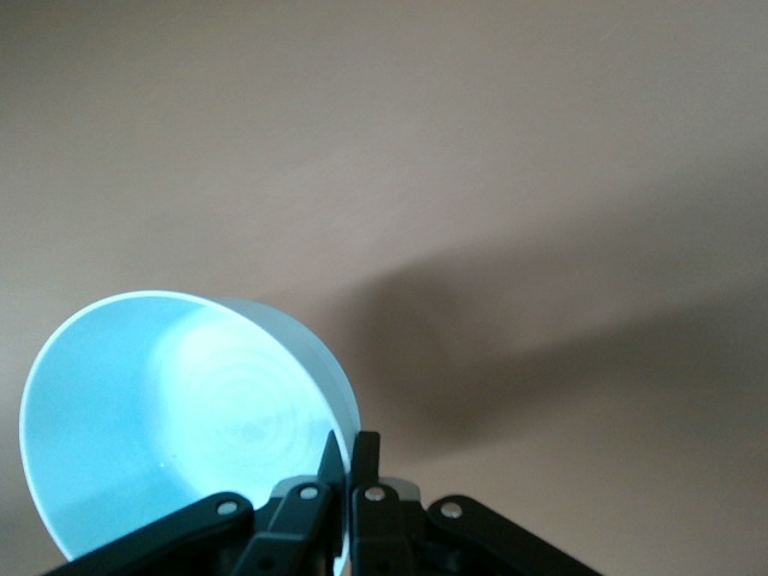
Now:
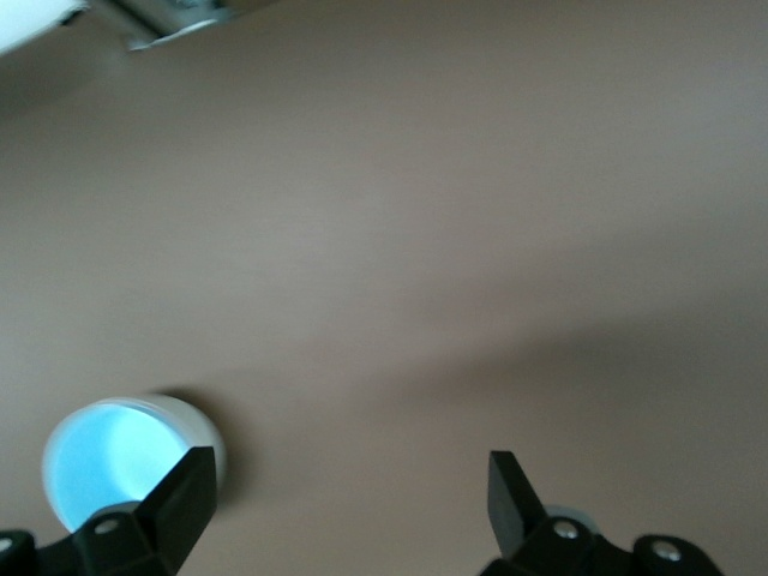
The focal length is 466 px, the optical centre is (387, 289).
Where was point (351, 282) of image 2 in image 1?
[422, 165]
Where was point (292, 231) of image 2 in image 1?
[340, 100]
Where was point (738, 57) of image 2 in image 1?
out of view
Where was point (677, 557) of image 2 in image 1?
on the gripper
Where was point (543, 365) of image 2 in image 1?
[709, 268]
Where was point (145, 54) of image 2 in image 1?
out of view
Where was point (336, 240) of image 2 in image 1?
[401, 107]
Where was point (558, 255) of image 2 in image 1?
[740, 96]
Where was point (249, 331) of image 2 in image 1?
[290, 242]
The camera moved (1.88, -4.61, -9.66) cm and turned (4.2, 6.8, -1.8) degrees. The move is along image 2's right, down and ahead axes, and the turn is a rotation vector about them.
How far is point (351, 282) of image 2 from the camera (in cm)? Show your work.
Same point in image 1: (422, 165)
Lens distortion: small
With the camera's turn undone = (422, 165) rotated by (-4.2, -6.8, 1.8) degrees = (370, 201)
Parallax in y = 201 - 282 = -81 px
Pixels from centre = 201 - 289 = -88 px
Depth = (focal length * move down - pixels from centre * move ahead) / parallax = (466 * (-4.61) - (-88) * (-9.66)) / (-81) = (-2148.26 - 850.08) / (-81) = -2998.34 / (-81) = 37.0 cm
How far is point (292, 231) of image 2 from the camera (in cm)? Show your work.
Same point in image 1: (340, 100)
Lens distortion: small
With the camera's turn undone = (340, 100) rotated by (-4.2, -6.8, 1.8) degrees = (291, 133)
Parallax in y = 133 - 231 = -98 px
Pixels from centre = 133 - 289 = -156 px
Depth = (focal length * move down - pixels from centre * move ahead) / parallax = (466 * (-4.61) - (-156) * (-9.66)) / (-98) = (-2148.26 - 1506.96) / (-98) = -3655.22 / (-98) = 37.3 cm
